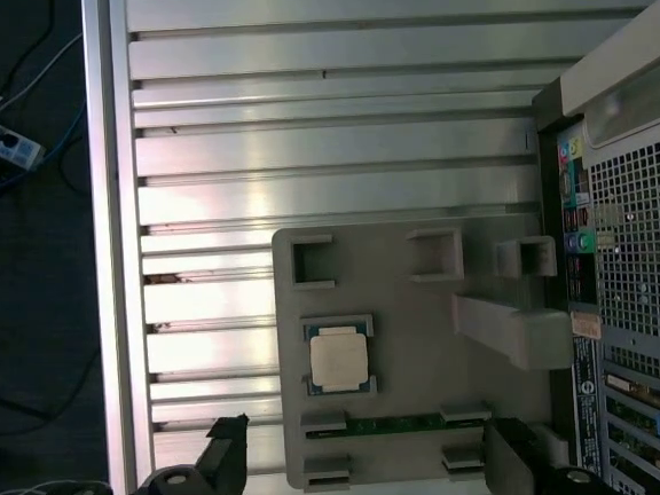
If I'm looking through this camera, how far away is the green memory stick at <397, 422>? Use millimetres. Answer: Maybe 353 mm.
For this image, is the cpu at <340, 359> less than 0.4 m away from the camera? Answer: Yep
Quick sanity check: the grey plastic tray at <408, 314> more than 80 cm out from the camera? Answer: Nope
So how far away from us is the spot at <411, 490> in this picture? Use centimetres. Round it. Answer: About 36 cm.
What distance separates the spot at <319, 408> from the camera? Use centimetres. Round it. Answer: That's 36 cm.
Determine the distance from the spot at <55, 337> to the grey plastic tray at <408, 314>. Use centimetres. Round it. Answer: Estimated: 115 cm.
